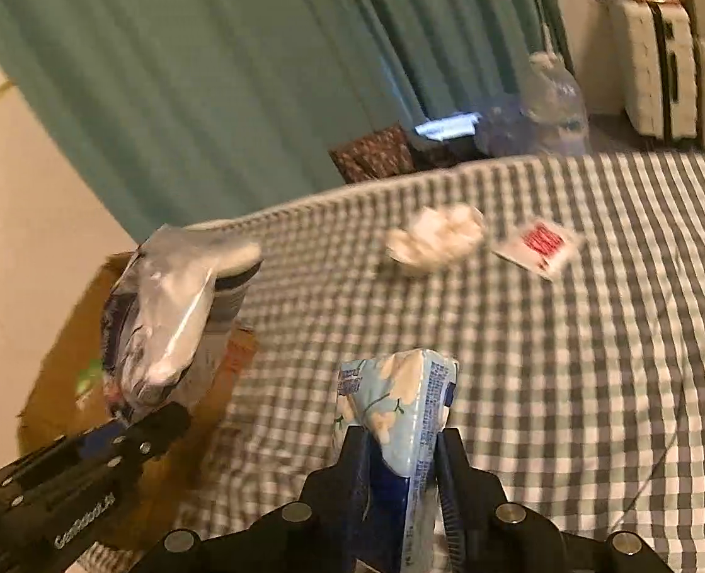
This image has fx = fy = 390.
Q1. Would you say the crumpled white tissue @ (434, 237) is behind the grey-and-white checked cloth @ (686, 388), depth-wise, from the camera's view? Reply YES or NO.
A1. YES

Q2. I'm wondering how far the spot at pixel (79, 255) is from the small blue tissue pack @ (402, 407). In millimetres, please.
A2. I get 743 mm.

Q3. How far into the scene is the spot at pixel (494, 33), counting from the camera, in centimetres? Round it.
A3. Approximately 140 cm.

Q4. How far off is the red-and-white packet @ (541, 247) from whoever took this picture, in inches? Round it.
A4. Somewhere near 11 in.

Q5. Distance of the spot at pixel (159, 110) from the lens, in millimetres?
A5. I'd estimate 796 mm.

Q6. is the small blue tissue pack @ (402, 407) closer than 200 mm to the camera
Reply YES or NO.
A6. YES

